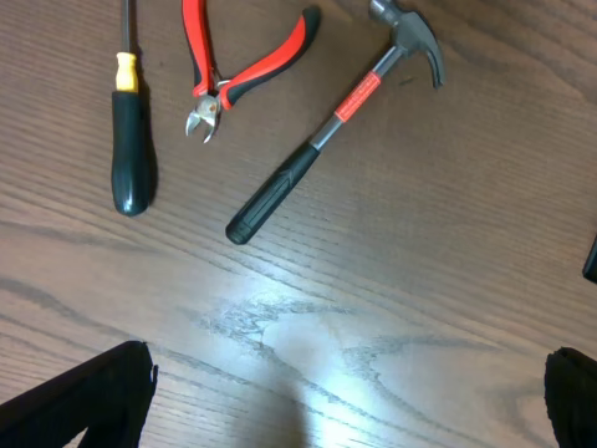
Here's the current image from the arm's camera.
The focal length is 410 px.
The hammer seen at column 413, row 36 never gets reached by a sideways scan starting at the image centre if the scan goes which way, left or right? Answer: left
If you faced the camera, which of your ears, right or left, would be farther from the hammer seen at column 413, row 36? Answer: right
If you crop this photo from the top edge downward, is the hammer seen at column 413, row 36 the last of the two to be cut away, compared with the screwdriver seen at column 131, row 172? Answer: no
